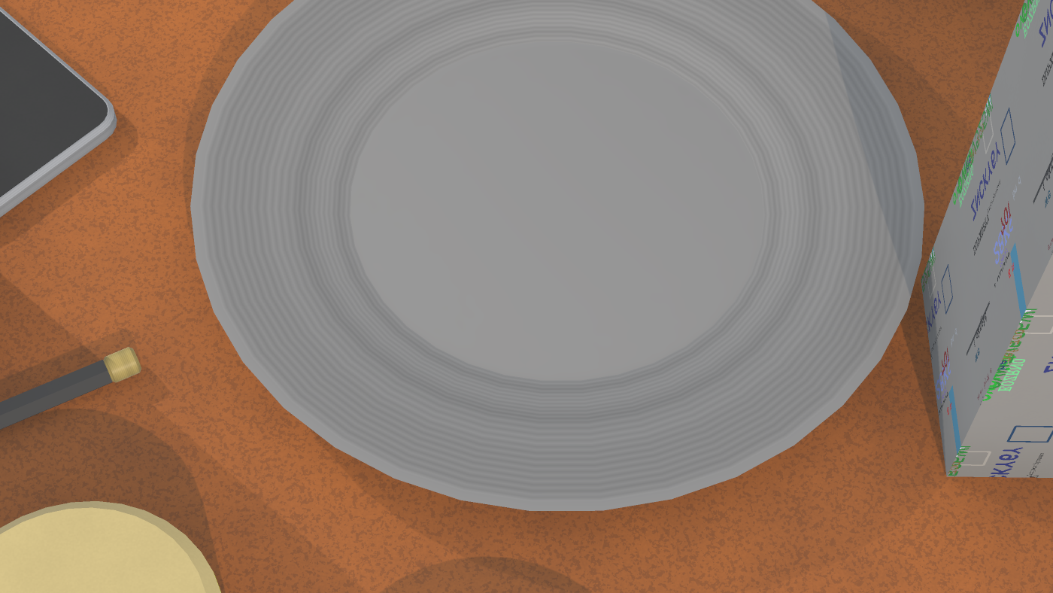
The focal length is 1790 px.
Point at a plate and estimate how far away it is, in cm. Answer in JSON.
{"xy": [558, 236], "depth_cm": 60.8}
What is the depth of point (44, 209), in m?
0.617
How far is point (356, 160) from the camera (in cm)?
62.4
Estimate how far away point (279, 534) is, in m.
0.553
